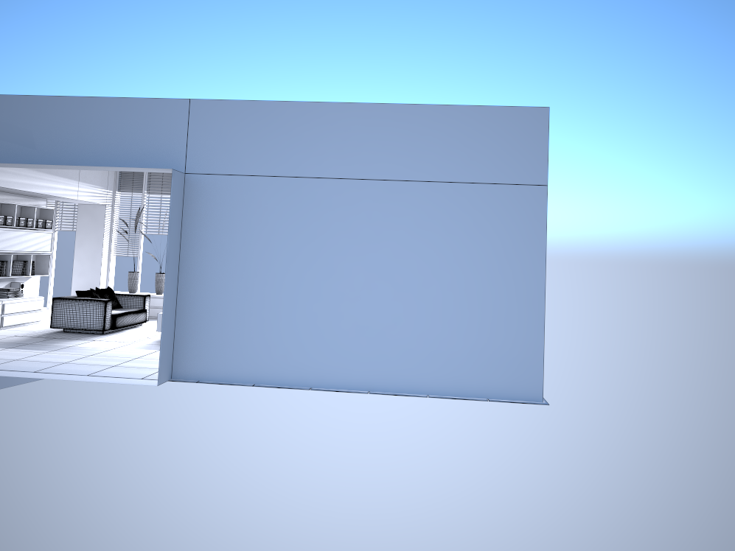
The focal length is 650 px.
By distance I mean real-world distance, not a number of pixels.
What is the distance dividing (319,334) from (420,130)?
2.41m

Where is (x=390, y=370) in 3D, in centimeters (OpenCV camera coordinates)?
(24, 99, 691)

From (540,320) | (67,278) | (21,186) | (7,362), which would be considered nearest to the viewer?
(540,320)

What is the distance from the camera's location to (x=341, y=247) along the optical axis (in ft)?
22.7

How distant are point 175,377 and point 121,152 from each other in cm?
254

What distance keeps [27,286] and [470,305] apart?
885cm

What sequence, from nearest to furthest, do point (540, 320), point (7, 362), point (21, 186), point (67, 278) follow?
point (540, 320) < point (7, 362) < point (21, 186) < point (67, 278)

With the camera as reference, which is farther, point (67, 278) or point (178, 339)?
point (67, 278)

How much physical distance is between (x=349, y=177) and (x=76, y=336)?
558cm

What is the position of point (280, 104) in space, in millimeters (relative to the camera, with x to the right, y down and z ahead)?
(-950, -1855, 6940)

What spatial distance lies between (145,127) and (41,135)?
47.7 inches

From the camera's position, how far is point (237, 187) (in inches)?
276

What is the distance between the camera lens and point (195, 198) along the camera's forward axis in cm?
705

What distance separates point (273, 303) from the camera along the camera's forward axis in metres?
7.00

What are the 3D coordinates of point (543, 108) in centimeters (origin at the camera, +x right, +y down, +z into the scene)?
(186, -175, 670)

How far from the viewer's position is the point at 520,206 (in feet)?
22.1

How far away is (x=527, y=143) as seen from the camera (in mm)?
6722

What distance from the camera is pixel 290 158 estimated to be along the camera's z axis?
273 inches

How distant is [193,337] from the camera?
708 cm

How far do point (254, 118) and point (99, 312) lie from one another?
4903mm

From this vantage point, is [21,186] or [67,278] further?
[67,278]

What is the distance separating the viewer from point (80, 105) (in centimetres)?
713
